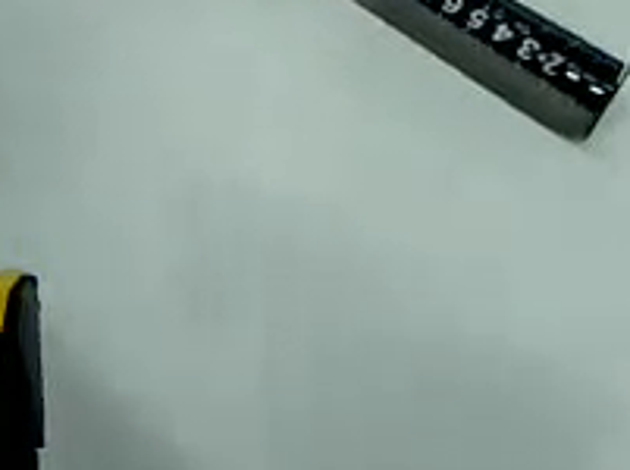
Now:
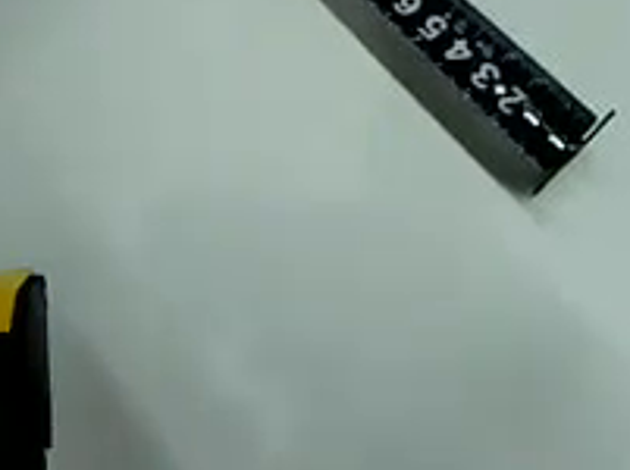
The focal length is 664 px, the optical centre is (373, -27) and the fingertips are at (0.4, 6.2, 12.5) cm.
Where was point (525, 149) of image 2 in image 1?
[575, 101]
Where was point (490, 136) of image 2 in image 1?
[544, 96]
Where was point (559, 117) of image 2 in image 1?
[595, 69]
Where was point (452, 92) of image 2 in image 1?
[506, 67]
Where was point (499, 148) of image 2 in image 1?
[553, 105]
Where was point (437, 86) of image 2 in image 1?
[492, 65]
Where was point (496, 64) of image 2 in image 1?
[535, 38]
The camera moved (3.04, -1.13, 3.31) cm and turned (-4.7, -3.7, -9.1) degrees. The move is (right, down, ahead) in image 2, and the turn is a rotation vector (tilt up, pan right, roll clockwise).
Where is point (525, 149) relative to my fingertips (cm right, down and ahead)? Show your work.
In image 1: (575, 101)
Lens distortion: small
With the camera's turn undone = (575, 101) rotated by (4.7, 3.7, 9.1) degrees = (601, 81)
Shift in x = 601 - 525 = 76 px
Pixels from centre = 601 - 373 = 228 px
Depth = (focal length · move right - pixels from centre · move ahead) / shift = (664 · 3.04 - 228 · 3.31) / 76 = (2018.56 - 754.68) / 76 = 1263.88 / 76 = 16.6 cm
Right of the camera ≈ 4.0 cm
Down from the camera ≈ 4.6 cm
From the fingertips = (right, down, depth) - fingertips = (4.0, 4.6, 16.6) - (0.4, 6.2, 12.5) = (3.6, -1.6, 4.1) cm
Is that point where the fingertips would close? no
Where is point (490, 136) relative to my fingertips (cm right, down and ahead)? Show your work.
In image 1: (544, 96)
Lens distortion: small
With the camera's turn undone = (544, 96) rotated by (4.7, 3.7, 9.1) degrees = (570, 71)
Shift in x = 570 - 490 = 80 px
Pixels from centre = 570 - 373 = 197 px
Depth = (focal length · move right - pixels from centre · move ahead) / shift = (664 · 3.04 - 197 · 3.31) / 80 = (2018.56 - 652.07) / 80 = 1366.49 / 80 = 17.1 cm
Right of the camera = (x - centre x) · depth / focal length = (490 - 373) · 17.1 / 664 = 3.0 cm
Down from the camera = (y - centre y) · depth / focal length = (136 - (-27)) · 17.1 / 664 = 4.2 cm
From the fingertips = (right, down, depth) - fingertips = (3.0, 4.2, 17.1) - (0.4, 6.2, 12.5) = (2.6, -2.0, 4.6) cm
Is that point where the fingertips would close? no
